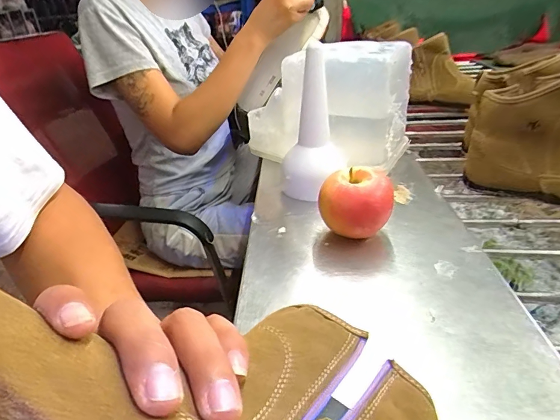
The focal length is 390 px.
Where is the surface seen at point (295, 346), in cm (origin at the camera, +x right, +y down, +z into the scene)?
(0.8, 7.2, 20.7)

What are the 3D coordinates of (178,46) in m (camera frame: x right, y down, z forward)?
(-0.214, -0.341, 0.796)

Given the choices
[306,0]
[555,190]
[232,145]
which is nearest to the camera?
[555,190]

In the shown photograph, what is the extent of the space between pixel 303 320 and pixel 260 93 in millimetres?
699

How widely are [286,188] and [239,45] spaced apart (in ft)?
1.148

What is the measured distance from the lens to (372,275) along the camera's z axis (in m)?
0.383

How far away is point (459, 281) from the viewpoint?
1.217 ft

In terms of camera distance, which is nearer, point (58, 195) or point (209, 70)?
point (58, 195)

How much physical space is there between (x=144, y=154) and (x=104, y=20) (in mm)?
280

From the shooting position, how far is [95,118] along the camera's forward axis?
113.5 centimetres

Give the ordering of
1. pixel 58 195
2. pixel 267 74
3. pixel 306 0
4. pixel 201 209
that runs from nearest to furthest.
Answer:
pixel 58 195 → pixel 306 0 → pixel 267 74 → pixel 201 209

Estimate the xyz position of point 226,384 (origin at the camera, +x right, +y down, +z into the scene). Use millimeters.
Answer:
(-21, 68, 150)

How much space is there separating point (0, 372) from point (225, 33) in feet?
5.935

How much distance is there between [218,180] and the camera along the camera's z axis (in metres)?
0.955

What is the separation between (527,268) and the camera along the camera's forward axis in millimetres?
714

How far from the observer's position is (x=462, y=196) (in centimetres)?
60.0

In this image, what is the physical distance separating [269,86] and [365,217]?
52.3 cm

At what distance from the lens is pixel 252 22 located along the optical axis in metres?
0.709

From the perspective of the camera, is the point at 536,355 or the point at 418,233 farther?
the point at 418,233

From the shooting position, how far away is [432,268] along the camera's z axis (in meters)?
0.388

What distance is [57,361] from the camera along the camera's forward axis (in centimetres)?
13.1

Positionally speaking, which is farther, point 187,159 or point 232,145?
point 232,145

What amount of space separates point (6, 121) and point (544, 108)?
59.3cm
